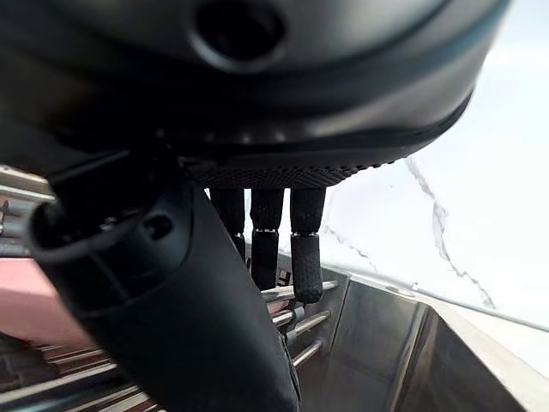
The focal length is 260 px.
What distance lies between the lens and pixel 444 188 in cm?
36.9

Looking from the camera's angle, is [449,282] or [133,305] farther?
[449,282]

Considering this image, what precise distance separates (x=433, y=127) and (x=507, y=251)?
378 mm

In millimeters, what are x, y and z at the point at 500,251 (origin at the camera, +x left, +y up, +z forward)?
(-294, -44, 334)

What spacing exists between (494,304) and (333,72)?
42.3 centimetres

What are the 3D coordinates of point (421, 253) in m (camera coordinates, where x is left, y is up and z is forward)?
(-0.216, -0.052, 0.378)

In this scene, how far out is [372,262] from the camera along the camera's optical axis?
0.41m

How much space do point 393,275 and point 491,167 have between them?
19.6 cm

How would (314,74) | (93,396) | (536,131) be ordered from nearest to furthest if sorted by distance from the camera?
(314,74)
(93,396)
(536,131)

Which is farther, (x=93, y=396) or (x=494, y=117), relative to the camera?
(x=494, y=117)

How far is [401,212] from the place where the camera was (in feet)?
1.30

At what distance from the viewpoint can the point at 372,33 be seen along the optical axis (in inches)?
1.64

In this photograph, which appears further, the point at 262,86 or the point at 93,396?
the point at 93,396

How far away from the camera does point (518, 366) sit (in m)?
0.09

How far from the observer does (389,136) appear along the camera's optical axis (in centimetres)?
6.3

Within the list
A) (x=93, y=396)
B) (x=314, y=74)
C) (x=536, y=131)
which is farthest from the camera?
(x=536, y=131)

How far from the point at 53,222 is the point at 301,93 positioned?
5.4 cm

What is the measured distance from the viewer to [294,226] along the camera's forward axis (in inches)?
6.05

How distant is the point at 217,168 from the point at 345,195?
15.73 inches

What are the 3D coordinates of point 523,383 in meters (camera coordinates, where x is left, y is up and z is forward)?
(-0.079, -0.052, 0.080)

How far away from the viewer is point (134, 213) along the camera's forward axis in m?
0.05

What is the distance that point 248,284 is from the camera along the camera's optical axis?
0.07 meters

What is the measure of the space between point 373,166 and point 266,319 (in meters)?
0.05
